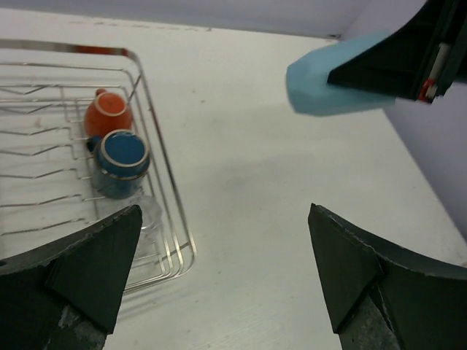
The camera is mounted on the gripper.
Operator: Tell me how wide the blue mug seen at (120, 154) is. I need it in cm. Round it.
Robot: 6 centimetres.
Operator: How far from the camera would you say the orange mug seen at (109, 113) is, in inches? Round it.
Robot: 14 inches.
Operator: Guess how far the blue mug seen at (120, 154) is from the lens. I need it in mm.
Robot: 317 millimetres.
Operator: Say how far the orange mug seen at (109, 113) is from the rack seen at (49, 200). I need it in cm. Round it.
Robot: 14 centimetres.
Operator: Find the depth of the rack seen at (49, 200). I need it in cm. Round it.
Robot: 36 centimetres.
